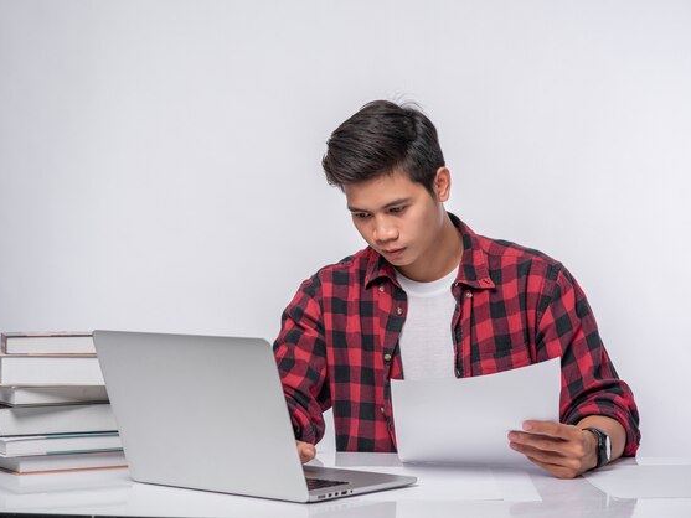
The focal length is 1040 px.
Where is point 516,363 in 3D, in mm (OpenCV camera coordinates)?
(346, 212, 2109)

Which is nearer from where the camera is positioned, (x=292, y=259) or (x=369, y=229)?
(x=369, y=229)

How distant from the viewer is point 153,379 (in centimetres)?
140

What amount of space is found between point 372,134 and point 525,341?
520 millimetres

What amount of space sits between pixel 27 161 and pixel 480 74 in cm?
141

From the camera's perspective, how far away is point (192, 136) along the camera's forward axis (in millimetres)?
3076

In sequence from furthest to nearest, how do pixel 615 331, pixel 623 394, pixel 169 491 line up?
pixel 615 331
pixel 623 394
pixel 169 491

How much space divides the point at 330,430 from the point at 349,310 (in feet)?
2.69

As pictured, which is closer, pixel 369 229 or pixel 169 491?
pixel 169 491

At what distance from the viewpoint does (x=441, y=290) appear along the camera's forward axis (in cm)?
214

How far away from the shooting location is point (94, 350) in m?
1.65

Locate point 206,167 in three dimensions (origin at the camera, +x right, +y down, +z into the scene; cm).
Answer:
(-41, -27, 306)

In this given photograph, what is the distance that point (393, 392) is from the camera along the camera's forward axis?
159 centimetres

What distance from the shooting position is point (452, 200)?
9.36 feet

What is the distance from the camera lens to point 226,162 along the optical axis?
3.05 meters

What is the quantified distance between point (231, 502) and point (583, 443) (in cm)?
53

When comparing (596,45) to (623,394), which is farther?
(596,45)

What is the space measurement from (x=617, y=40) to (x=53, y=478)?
1950 millimetres

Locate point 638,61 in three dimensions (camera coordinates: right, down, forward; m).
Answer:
(0.78, -0.53, 2.79)

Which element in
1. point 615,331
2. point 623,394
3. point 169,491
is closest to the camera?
point 169,491

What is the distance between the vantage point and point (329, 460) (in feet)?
5.69

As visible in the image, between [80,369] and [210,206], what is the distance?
1.47 meters

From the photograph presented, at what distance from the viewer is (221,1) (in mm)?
3075
